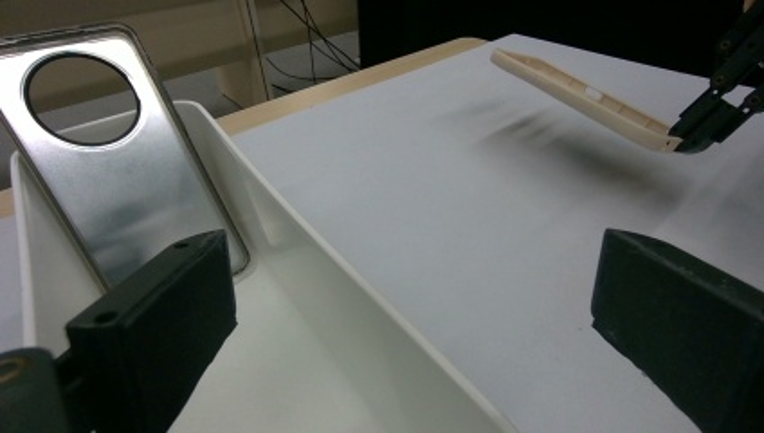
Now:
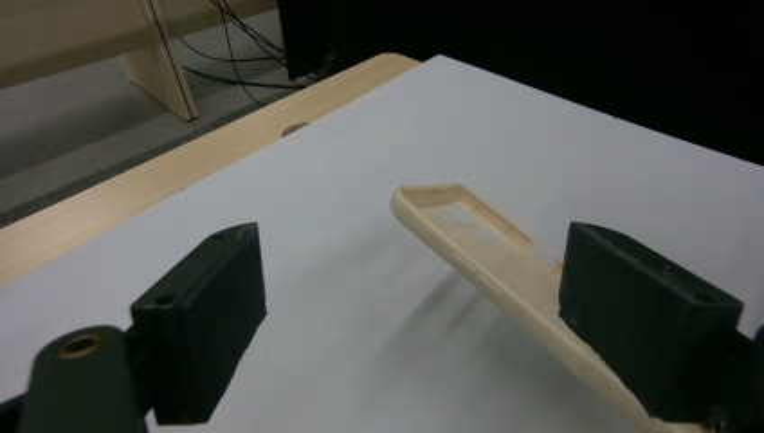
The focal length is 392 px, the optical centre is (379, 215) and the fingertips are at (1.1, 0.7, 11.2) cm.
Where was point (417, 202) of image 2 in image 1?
[514, 60]
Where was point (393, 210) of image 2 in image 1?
[494, 61]
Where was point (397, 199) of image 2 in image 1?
[497, 54]
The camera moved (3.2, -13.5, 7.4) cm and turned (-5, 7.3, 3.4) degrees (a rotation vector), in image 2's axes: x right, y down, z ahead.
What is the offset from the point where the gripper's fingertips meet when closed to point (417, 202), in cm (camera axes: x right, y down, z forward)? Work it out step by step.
Same point in image 1: (514, 60)
Lens distortion: small
Without the rotation = (514, 60) rotated by (5, -7.3, -3.4) degrees = (454, 19)
Shift in y = 19 − 202 = -183 px
Pixels from centre = 19 − 215 = -196 px
Depth = (focal length × move down − pixels from centre × move ahead) ÷ shift = (392 × (-13.5) − (-196) × 7.4) ÷ (-183) = (-5292 − (-1450.4)) ÷ (-183) = -3841.6 ÷ (-183) = 21.0 cm
Right of the camera = (x − centre x) × depth ÷ focal length = (417 − 379) × 21.0 ÷ 392 = 2.0 cm
Down from the camera = (y − centre y) × depth ÷ focal length = (202 − 215) × 21.0 ÷ 392 = -0.7 cm
Offset = (right, down, depth) − fingertips = (2.0, -0.7, 21.0) − (1.1, 0.7, 11.2) = (0.9, -1.4, 9.8) cm
Between the fingers? no
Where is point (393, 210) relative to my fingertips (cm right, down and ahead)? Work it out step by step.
Same point in image 1: (494, 61)
Lens distortion: small
Without the rotation = (494, 61) rotated by (5, -7.3, -3.4) degrees = (435, 20)
Shift in y = 20 − 210 = -190 px
Pixels from centre = 20 − 215 = -195 px
Depth = (focal length × move down − pixels from centre × move ahead) ÷ shift = (392 × (-13.5) − (-195) × 7.4) ÷ (-190) = (-5292 − (-1443)) ÷ (-190) = -3849 ÷ (-190) = 20.3 cm
Right of the camera = (x − centre x) × depth ÷ focal length = (393 − 379) × 20.3 ÷ 392 = 0.7 cm
Down from the camera = (y − centre y) × depth ÷ focal length = (210 − 215) × 20.3 ÷ 392 = -0.3 cm
Offset = (right, down, depth) − fingertips = (0.7, -0.3, 20.3) − (1.1, 0.7, 11.2) = (-0.4, -1.0, 9.1) cm
Between the fingers? no
